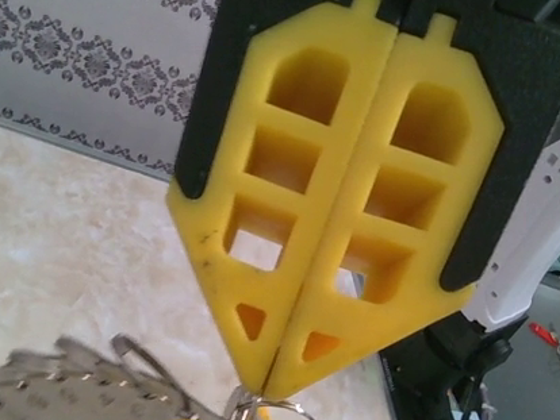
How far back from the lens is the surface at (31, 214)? 52.2 cm.
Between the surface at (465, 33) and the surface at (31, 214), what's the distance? 52.2 cm.
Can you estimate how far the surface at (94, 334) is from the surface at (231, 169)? 40.9 cm.
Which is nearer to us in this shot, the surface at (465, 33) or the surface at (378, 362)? The surface at (465, 33).
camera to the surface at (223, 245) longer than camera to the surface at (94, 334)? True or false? False.
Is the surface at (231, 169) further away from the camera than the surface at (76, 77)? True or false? False.
